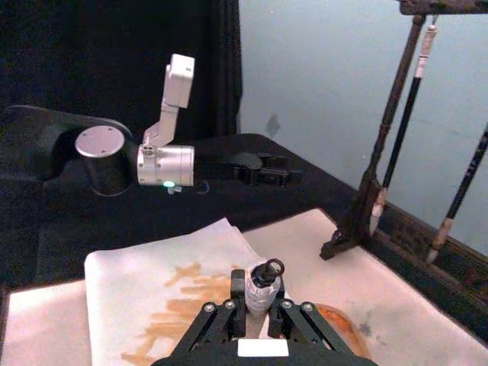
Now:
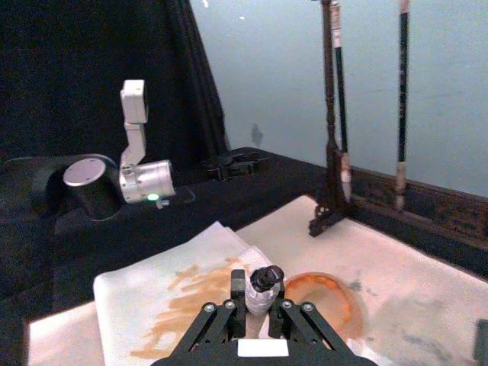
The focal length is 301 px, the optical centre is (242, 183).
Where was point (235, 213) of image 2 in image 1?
[245, 214]
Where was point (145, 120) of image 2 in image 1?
[185, 105]
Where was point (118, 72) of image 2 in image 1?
[144, 23]
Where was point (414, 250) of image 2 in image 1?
[427, 302]
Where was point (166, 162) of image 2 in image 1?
[191, 149]
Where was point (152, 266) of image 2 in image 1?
[152, 254]
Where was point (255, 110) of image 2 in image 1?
[279, 101]
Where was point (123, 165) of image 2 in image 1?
[145, 144]
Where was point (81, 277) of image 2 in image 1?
[71, 249]
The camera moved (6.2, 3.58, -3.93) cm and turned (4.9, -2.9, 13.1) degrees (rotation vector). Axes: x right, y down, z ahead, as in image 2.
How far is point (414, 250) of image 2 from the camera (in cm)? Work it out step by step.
Same point in image 1: (427, 302)
Lens distortion: small
With the camera's turn undone = (427, 302) rotated by (-4.9, 2.9, -13.1) degrees = (482, 287)
Disparity in x = 482 - 414 = 68 px
Pixels from centre = 482 - 242 = 240 px
Depth = (focal length × move right - pixels from centre × move ahead) / disparity = (301 × 6.2 - 240 × (-3.93)) / 68 = (1866.2 - (-943.2)) / 68 = 2809.4 / 68 = 41.3 cm
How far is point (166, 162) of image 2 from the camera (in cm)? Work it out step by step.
Same point in image 1: (191, 149)
Lens distortion: small
With the camera's turn undone = (191, 149) rotated by (-4.9, 2.9, -13.1) degrees = (203, 185)
Disparity in x = 203 - 166 = 37 px
Pixels from centre = 203 - 242 = -39 px
Depth = (focal length × move right - pixels from centre × move ahead) / disparity = (301 × 6.2 - (-39) × (-3.93)) / 37 = (1866.2 - 153.27) / 37 = 1712.93 / 37 = 46.3 cm
